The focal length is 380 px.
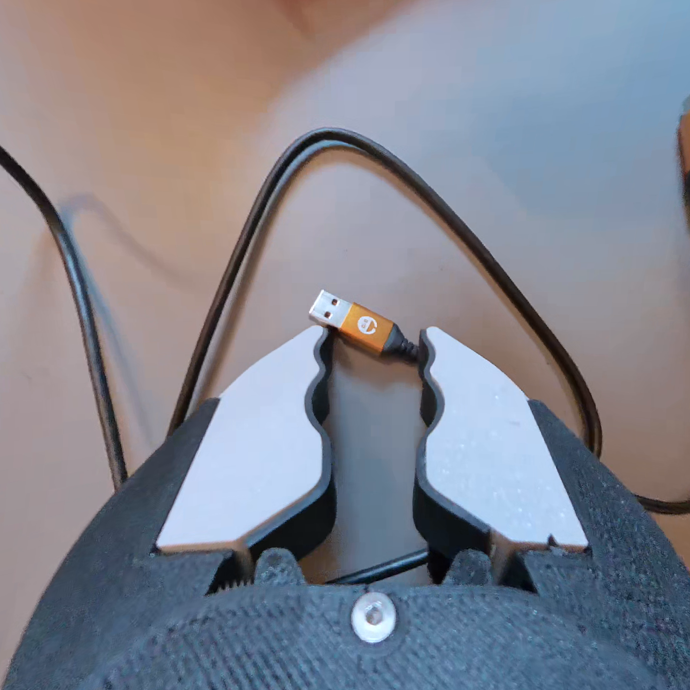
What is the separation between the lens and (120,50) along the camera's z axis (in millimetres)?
152

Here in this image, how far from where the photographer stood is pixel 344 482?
147 mm

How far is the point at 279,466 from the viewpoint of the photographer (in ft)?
0.251

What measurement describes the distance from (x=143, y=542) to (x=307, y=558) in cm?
10.0

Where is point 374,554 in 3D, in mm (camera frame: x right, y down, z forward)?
(13, 83, 146)

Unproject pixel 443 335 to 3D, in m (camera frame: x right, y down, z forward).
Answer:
(0.032, -0.003, 0.118)

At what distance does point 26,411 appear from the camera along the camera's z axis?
0.153m

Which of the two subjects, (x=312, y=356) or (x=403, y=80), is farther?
(x=403, y=80)

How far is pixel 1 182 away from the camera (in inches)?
6.07

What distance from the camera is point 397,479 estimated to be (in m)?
0.146

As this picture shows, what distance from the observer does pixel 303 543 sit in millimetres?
72

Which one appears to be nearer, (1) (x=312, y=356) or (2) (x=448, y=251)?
(1) (x=312, y=356)

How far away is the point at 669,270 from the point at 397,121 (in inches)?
4.79

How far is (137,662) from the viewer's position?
4.6cm

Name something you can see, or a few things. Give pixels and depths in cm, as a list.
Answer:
- orange USB-A plug (355, 322): 13.8 cm

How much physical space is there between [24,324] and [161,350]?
0.051m

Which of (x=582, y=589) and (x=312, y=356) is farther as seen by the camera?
(x=312, y=356)

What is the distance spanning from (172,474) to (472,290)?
118 millimetres
